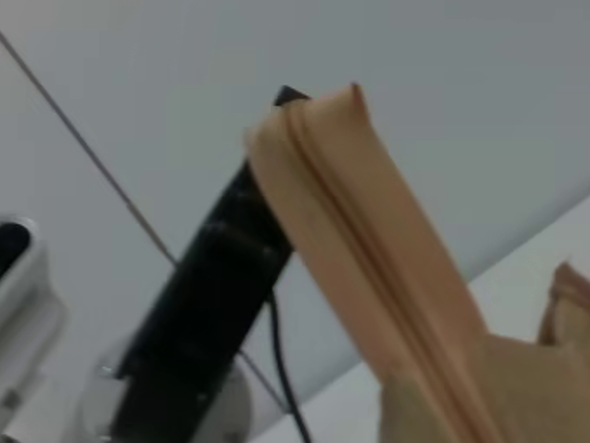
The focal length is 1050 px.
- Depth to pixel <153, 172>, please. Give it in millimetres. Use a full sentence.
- Pixel <153, 172> sits 773mm from the camera.
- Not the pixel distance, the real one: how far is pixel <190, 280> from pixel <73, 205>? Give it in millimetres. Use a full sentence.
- Pixel <73, 205> lies at a distance from pixel <190, 280> of about 527mm.
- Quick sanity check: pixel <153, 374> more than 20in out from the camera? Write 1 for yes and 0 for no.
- 0
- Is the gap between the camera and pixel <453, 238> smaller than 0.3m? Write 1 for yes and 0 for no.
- 0
